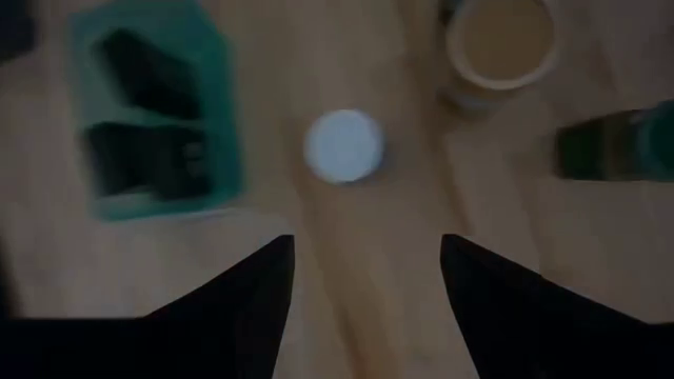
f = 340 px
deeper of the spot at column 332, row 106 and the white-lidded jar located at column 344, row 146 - the spot at column 332, row 106
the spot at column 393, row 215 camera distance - 316 mm
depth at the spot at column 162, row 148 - 264 mm
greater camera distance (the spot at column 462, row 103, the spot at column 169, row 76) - the spot at column 169, row 76
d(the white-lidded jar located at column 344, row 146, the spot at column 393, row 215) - 123 mm
